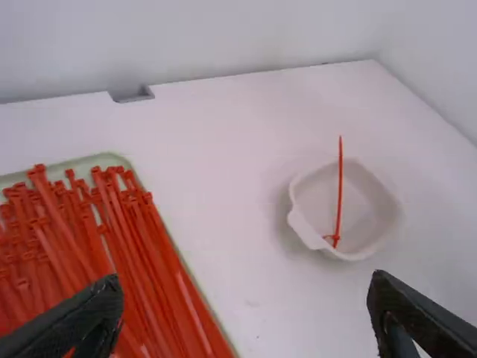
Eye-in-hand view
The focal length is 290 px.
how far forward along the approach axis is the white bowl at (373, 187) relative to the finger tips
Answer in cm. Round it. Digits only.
36
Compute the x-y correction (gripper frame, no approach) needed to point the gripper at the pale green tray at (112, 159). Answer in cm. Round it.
17 left, then 7 down
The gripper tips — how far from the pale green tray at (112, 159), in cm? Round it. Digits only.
33
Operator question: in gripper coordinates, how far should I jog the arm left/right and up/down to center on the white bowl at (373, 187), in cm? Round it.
22 right, then 15 down
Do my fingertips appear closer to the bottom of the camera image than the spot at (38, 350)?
no
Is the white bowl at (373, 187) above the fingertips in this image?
yes
